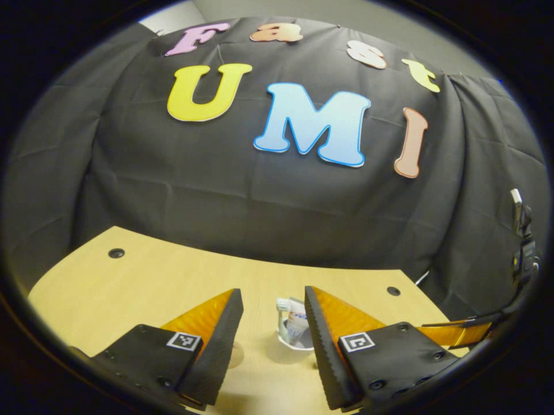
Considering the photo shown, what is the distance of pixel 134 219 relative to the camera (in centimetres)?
74.8

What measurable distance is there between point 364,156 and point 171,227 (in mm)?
986

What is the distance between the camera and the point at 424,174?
0.758 meters

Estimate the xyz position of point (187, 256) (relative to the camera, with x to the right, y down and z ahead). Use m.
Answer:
(-0.321, 0.198, 0.578)

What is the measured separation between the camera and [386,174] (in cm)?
76.0

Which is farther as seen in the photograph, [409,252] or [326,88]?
[409,252]

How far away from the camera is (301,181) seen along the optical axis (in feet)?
2.522

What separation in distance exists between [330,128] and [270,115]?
27.1 cm

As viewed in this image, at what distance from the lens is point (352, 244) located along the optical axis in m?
0.839

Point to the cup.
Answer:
(294, 338)

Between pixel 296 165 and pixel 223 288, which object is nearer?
pixel 223 288

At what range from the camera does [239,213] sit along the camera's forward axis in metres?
0.782

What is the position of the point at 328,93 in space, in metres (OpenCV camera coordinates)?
(0.243, -0.610, 0.679)

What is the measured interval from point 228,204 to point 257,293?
1.466 feet

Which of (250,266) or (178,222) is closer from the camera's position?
(250,266)

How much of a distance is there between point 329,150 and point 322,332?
2.564ft

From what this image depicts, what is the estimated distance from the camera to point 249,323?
354 mm

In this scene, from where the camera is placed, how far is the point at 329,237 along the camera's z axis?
0.825 m
